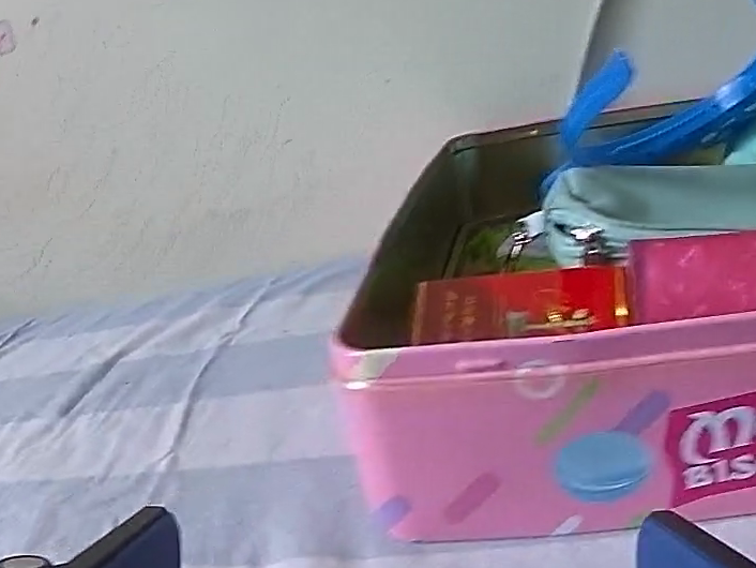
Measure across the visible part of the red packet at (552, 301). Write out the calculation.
Real size ≈ 8.3 cm
Edges: (414, 313), (627, 296)
Size in the image = sqrt((627 - 414)^2 + (313 - 296)^2) = 214 px
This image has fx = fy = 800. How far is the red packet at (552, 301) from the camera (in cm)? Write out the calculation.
Depth = focal length * real size / size in the image = 800 * 8.3 / 214 = 31.0 cm
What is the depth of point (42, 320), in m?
0.559
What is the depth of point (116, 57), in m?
0.489
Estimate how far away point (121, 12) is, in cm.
47.4
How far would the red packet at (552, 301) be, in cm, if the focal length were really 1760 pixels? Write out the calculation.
Depth = focal length * real size / size in the image = 1760 * 8.3 / 214 = 68.3 cm
